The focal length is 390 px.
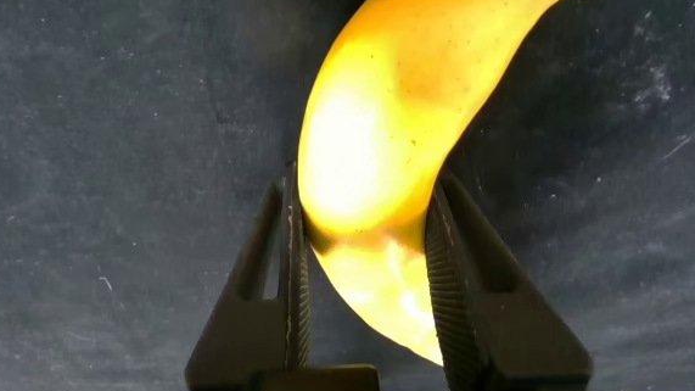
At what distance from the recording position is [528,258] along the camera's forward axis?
0.170m

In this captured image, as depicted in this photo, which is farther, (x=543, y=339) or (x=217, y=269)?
(x=217, y=269)

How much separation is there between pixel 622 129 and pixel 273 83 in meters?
0.109

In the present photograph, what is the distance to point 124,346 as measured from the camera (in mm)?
195

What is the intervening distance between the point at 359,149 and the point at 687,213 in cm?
14.5

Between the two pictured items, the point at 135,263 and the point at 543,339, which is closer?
the point at 543,339

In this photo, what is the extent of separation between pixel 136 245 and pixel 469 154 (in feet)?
0.408

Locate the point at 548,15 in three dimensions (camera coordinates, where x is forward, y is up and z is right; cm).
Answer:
(10.0, 4.5, 5.0)

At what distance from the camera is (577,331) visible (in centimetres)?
22.1

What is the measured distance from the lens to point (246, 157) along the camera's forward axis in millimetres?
121

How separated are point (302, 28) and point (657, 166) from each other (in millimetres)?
128

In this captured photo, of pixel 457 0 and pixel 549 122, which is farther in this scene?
pixel 549 122

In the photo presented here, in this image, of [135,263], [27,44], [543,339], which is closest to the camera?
[543,339]

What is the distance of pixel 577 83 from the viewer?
0.374ft

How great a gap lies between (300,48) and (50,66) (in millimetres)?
64

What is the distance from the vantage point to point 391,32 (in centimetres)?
7.8

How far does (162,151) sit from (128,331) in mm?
117

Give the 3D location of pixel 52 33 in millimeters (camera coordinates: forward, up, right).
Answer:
(90, 39, -71)

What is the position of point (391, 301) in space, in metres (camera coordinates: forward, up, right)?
(0.117, -0.031, 0.013)

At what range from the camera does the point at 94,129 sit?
0.357 feet

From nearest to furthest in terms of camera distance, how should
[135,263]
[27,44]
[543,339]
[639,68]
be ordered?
[543,339]
[27,44]
[639,68]
[135,263]

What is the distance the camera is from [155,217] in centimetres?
13.5

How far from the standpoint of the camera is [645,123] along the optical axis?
4.93 inches
